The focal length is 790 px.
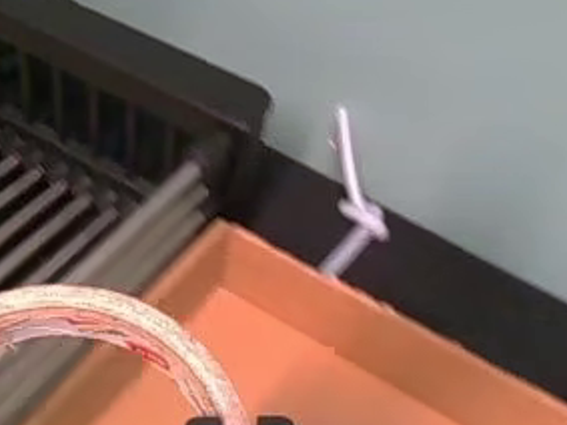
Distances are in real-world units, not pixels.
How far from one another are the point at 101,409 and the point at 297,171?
18.4 centimetres

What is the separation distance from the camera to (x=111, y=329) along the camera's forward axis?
19.2cm

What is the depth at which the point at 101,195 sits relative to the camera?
0.391m

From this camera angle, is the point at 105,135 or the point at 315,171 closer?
the point at 105,135

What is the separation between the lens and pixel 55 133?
40.2 centimetres

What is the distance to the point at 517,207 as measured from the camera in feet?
1.307

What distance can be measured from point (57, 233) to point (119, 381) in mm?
88

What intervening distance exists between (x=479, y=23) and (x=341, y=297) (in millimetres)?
136

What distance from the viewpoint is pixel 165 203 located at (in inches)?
11.89

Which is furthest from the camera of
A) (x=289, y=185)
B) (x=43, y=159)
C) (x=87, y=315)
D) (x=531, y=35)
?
(x=289, y=185)

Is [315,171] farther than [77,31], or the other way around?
[315,171]

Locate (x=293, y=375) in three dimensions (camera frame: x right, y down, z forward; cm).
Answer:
(0.4, 7.0, 34.4)

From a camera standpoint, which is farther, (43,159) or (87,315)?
(43,159)

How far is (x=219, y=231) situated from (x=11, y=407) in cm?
12.1

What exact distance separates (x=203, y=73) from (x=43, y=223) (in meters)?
0.112

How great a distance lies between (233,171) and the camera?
0.337 m

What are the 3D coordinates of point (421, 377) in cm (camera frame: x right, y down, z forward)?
(5.7, 6.9, 33.7)

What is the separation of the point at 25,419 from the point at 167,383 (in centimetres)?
7.5

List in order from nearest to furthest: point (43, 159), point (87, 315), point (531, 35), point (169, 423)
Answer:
1. point (87, 315)
2. point (169, 423)
3. point (531, 35)
4. point (43, 159)

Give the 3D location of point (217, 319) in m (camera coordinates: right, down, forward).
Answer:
(-0.031, 0.049, 0.359)

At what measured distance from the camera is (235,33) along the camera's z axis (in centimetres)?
43.5

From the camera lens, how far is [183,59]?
13.85 inches

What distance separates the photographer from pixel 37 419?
0.267 metres
